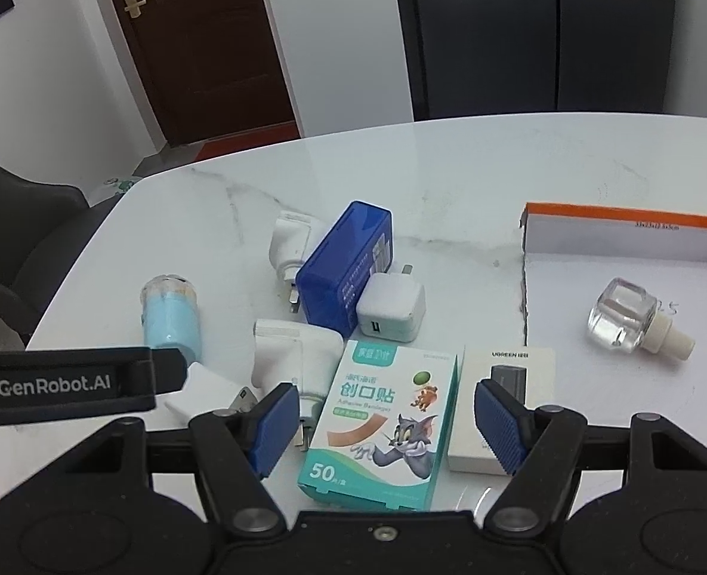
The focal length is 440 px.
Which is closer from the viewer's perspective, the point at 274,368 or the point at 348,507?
the point at 348,507

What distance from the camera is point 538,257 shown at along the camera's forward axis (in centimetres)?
33.3

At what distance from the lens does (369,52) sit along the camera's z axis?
43.95 inches

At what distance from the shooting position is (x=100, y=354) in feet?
0.38

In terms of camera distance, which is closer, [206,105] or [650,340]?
[650,340]

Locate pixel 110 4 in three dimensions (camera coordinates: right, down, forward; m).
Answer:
(-1.276, -1.429, 1.687)

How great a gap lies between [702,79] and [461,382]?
4.476 feet

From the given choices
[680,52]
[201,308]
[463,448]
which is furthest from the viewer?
[680,52]

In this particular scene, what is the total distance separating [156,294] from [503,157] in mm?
368

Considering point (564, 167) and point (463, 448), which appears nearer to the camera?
point (463, 448)

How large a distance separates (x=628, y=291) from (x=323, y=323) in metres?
0.21

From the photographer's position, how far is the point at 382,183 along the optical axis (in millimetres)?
448

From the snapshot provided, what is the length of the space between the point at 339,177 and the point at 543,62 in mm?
1004

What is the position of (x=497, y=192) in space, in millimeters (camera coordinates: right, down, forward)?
(137, -91, 405)

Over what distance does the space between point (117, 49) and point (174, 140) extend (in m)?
0.66

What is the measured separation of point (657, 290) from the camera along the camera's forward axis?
28.5 cm

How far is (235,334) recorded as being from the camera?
0.34 m

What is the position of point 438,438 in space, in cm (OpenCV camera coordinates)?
(4.4, 8.0, 22.2)

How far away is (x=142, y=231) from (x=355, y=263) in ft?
1.04

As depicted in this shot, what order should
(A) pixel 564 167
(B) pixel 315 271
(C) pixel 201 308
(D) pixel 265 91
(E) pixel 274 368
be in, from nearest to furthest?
(E) pixel 274 368
(B) pixel 315 271
(C) pixel 201 308
(A) pixel 564 167
(D) pixel 265 91

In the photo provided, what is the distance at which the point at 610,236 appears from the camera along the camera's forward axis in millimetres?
305

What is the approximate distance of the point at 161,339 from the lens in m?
0.30

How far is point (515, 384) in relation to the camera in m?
0.24
